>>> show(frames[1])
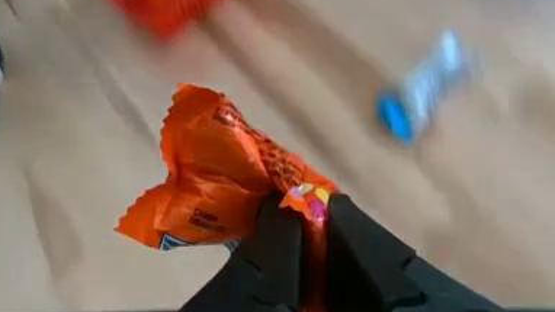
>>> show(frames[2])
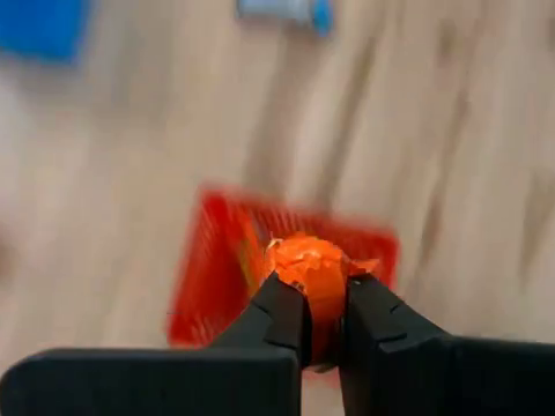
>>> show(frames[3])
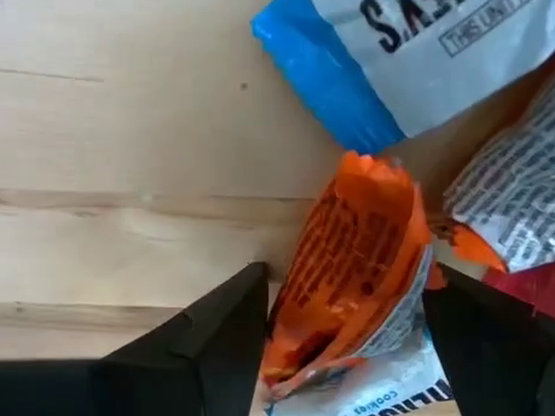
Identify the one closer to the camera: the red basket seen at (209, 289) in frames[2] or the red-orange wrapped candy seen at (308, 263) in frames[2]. red-orange wrapped candy
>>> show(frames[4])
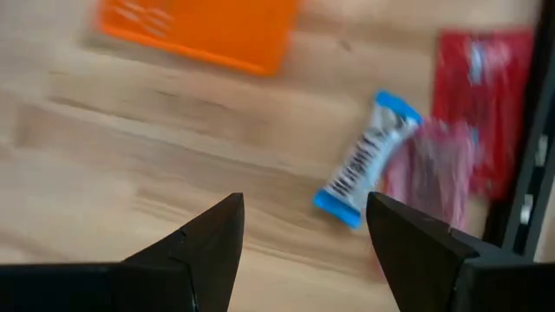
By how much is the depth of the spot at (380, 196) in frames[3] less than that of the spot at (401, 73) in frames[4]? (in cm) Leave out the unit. 12.6
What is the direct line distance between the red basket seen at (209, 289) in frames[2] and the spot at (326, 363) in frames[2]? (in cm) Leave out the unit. 22.3
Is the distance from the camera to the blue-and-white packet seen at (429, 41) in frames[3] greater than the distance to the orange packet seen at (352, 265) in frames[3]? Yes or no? no
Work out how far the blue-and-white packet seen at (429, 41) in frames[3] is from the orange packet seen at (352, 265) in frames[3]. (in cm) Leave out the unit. 4.4
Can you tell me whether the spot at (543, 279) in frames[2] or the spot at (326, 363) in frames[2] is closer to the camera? spot at (326, 363) in frames[2]
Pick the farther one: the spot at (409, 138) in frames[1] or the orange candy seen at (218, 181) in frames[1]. spot at (409, 138) in frames[1]
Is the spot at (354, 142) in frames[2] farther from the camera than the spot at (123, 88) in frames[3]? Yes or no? yes
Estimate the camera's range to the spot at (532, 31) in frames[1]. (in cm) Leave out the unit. 37.2
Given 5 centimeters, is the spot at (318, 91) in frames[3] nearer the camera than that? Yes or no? no
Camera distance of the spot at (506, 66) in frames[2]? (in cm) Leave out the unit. 36.7
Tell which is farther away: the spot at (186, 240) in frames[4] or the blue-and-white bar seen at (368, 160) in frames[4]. blue-and-white bar seen at (368, 160) in frames[4]
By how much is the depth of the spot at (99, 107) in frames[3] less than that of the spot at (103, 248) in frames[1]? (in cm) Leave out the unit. 27.8
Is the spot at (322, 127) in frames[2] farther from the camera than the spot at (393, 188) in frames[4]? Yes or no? yes
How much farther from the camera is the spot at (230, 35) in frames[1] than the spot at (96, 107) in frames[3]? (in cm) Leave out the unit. 33.8
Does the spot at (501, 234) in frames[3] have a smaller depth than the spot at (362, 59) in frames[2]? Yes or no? yes
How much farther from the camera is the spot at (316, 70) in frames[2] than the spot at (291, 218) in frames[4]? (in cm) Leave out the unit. 13.6
